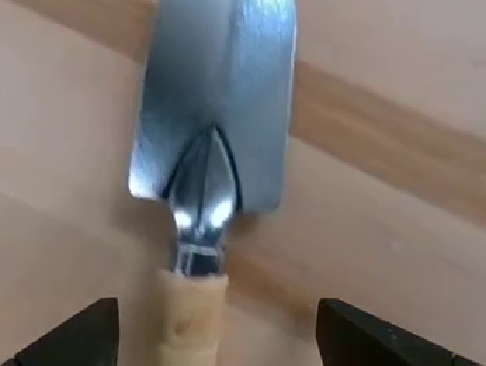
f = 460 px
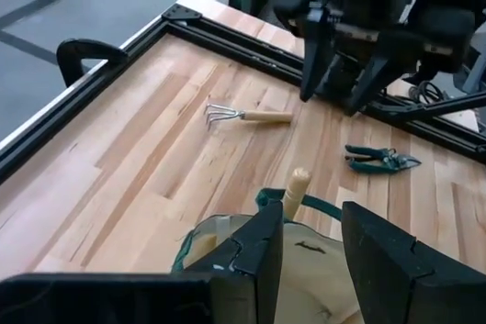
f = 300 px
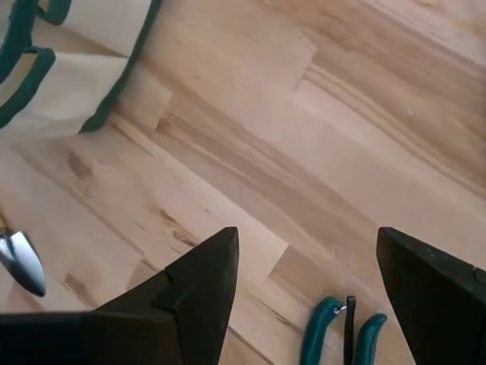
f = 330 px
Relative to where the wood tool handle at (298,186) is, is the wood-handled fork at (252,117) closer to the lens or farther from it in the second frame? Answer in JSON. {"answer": "farther"}
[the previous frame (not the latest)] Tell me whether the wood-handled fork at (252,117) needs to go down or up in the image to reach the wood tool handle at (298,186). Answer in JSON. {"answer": "down"}
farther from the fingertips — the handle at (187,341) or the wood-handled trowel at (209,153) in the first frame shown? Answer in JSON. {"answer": "wood-handled trowel"}
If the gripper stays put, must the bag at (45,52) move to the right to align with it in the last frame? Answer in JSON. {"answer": true}
